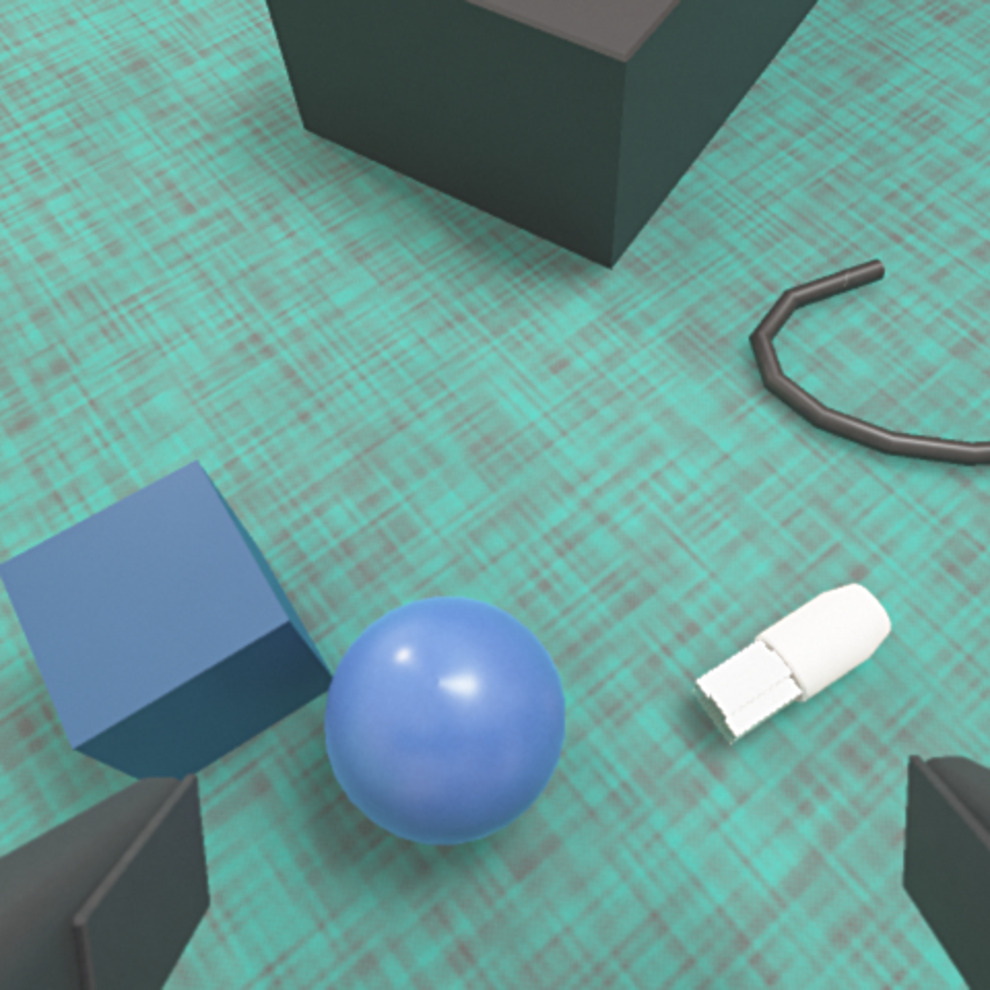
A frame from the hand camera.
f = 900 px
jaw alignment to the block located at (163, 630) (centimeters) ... left 6.1 and up 1.1
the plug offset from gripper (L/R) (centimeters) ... right 4.4
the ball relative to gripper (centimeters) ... left 1.5, up 0.2 and forward 2.7
